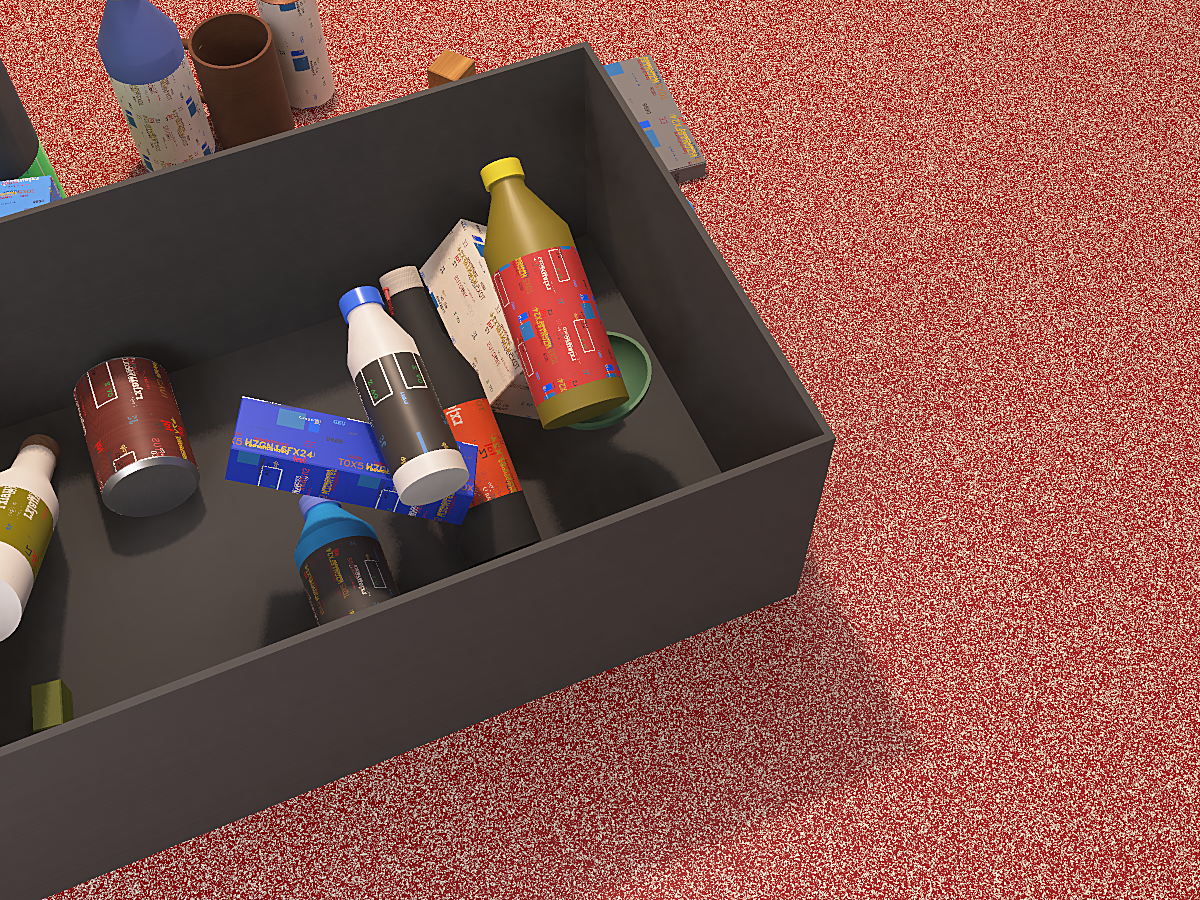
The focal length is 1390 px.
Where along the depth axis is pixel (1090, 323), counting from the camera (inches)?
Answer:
Maybe 47 in.
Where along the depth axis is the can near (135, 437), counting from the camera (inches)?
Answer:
Maybe 41 in.
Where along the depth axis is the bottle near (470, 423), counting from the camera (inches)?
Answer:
Maybe 41 in.
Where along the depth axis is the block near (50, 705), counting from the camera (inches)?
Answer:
Maybe 39 in.
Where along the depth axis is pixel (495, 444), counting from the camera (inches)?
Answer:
Maybe 41 in.
